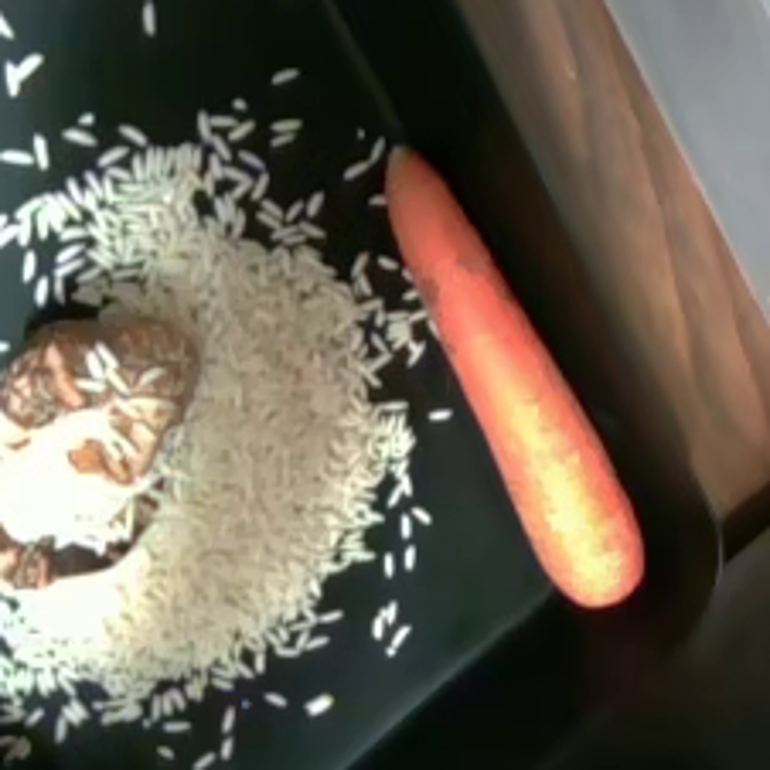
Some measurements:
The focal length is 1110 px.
Once the photo is flipped left to right, which side of the frame holds the carrot, left or right?
Answer: left
If this photo were flipped left to right, which half would the carrot appear in, left or right?
Answer: left
